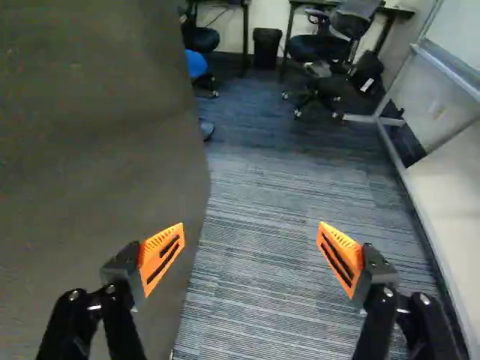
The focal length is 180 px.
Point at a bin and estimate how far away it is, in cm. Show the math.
Pixel: (265, 37)
Edges: (254, 48), (277, 48)
Size in the image = 277 − 254 = 23 px
Actual size ≈ 29.9 cm
Distance from the camera = focal length × actual size / size in the image = 180 × 29.9 / 23 = 234.0 cm
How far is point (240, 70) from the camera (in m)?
2.407
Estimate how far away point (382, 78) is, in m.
2.050
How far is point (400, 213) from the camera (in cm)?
112.1
